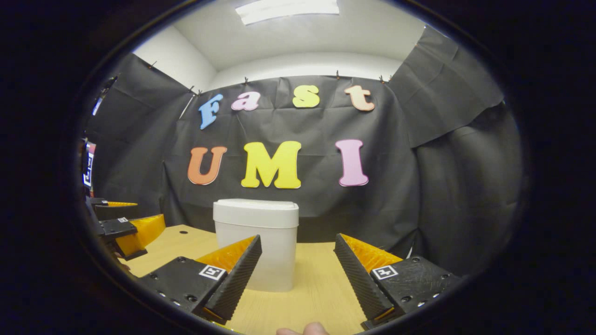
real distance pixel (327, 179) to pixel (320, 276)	54.0 centimeters
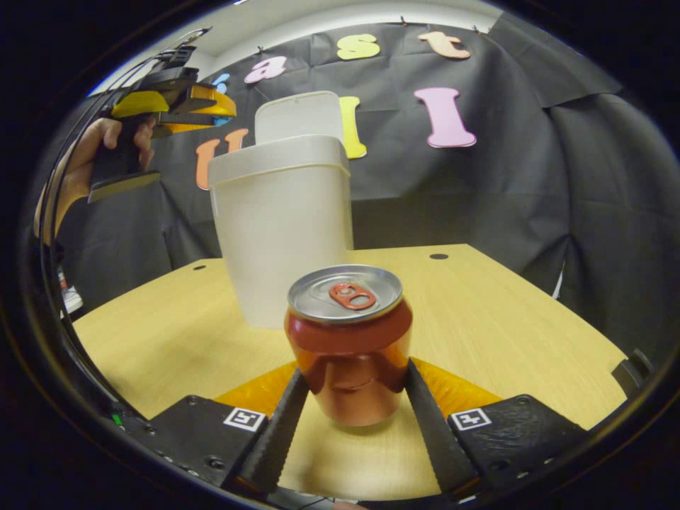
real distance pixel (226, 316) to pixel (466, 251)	65.4 centimeters
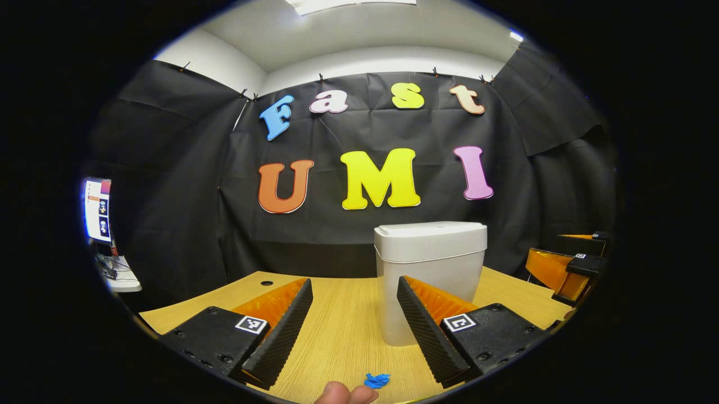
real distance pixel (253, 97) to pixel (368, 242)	143.1 centimeters
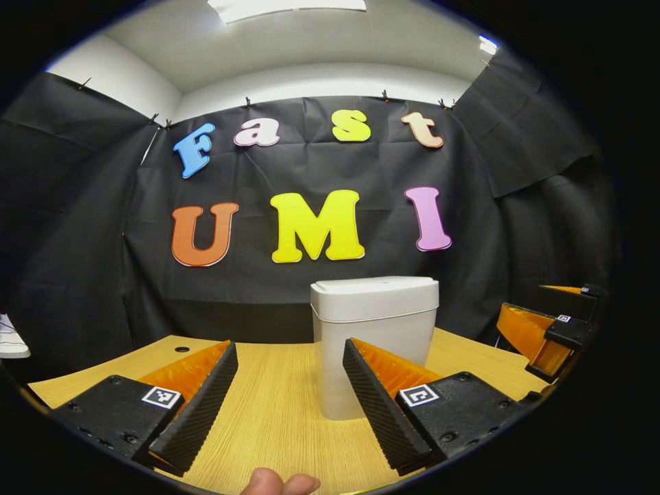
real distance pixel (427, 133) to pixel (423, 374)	123.5 centimeters
